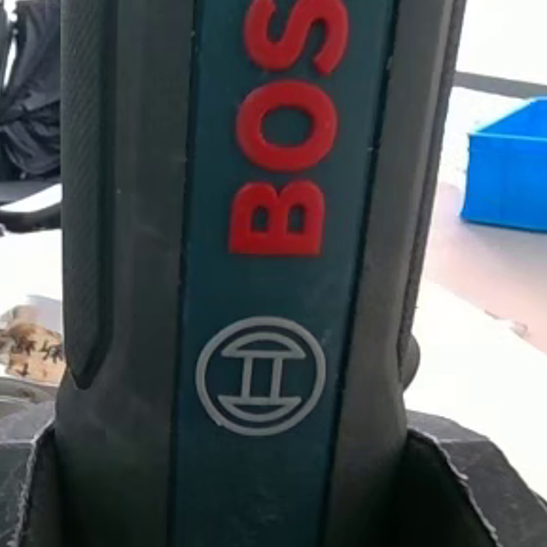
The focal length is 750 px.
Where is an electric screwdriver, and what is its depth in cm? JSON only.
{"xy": [256, 55], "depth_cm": 5.8}
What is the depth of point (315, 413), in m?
0.068
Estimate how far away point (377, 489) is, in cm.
7.5
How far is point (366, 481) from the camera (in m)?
0.073
